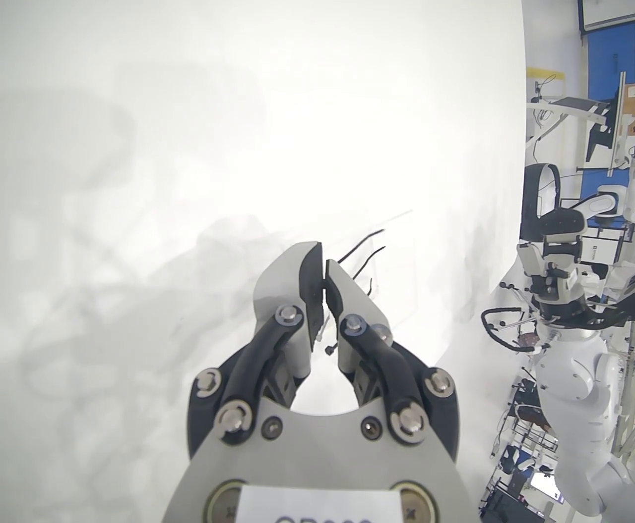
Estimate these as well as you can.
The surface at [511, 71] is more remote from the camera than the surface at [309, 280] by 9.4 inches.
In camera coordinates, the surface at [167, 277] has a depth of 5.0 inches.
The camera sees the surface at [537, 35] at a depth of 80.5 inches.
The scene depth at the surface at [156, 504] is 5.7 inches.
Measured from the camera, the surface at [91, 437] is 4.6 inches away.
